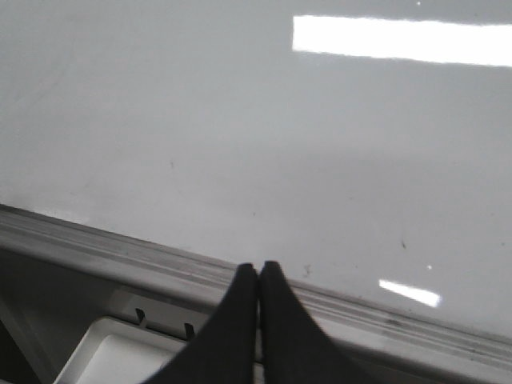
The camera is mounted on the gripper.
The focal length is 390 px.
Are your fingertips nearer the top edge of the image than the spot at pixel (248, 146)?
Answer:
no
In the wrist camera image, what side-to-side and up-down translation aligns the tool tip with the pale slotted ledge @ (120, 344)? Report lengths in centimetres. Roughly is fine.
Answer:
left: 10 cm and down: 15 cm
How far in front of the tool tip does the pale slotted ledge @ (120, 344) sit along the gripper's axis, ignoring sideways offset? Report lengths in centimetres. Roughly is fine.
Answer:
around 14 cm
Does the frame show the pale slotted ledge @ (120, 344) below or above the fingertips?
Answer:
below
